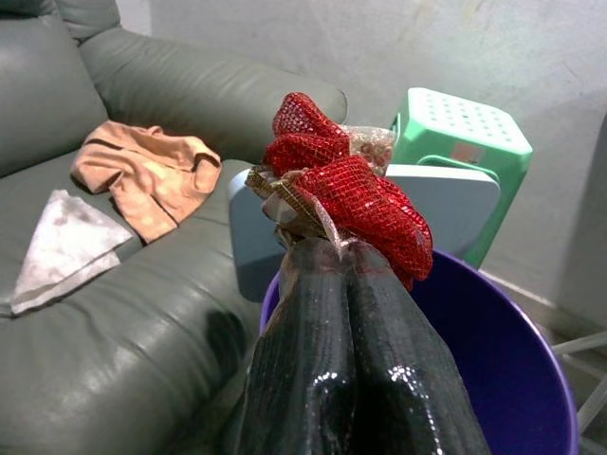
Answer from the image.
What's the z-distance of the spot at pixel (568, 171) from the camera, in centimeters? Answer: The estimated depth of the spot at pixel (568, 171) from the camera is 99.4 cm.
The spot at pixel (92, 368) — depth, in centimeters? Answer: Measured from the camera, the spot at pixel (92, 368) is 41.1 cm away.
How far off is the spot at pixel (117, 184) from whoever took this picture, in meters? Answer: From where the picture was taken, the spot at pixel (117, 184) is about 0.656 m away.
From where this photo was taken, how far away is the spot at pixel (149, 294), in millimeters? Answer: From the viewpoint of this photo, the spot at pixel (149, 294) is 500 mm away.
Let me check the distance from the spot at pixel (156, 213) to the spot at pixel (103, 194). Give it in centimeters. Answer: The vector from the spot at pixel (156, 213) to the spot at pixel (103, 194) has a length of 10.3 cm.
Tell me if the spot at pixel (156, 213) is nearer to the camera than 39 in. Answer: yes
